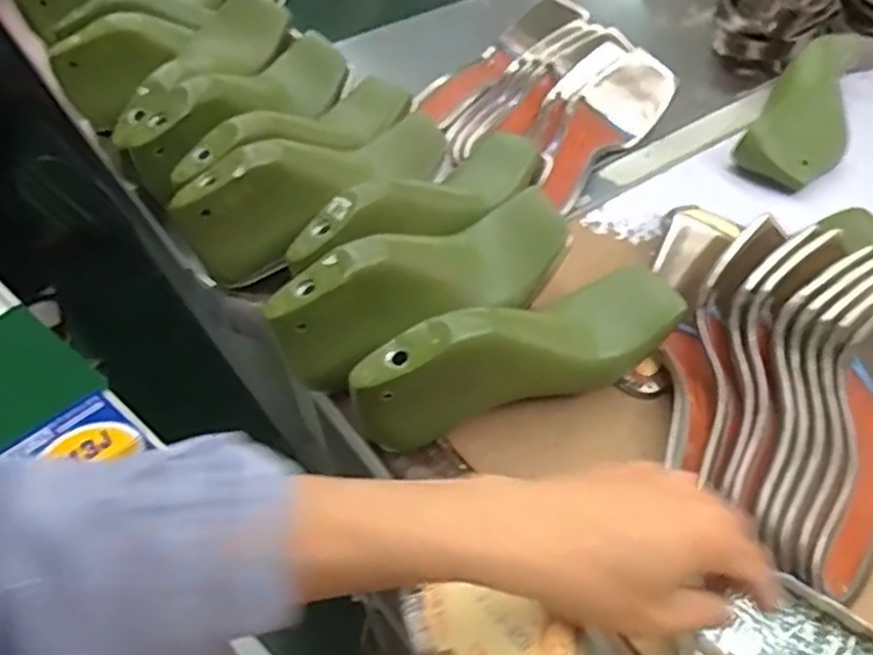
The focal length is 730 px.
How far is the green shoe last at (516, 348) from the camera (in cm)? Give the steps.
Opposite edges: (352, 406), (683, 299)
True span ≈ 23.7 cm
Span in the image = √((683 − 352)² + (406 − 299)²) = 348 px
Depth = focal length × true span / span in the image = 730 × 23.7 / 348 = 49.7 cm
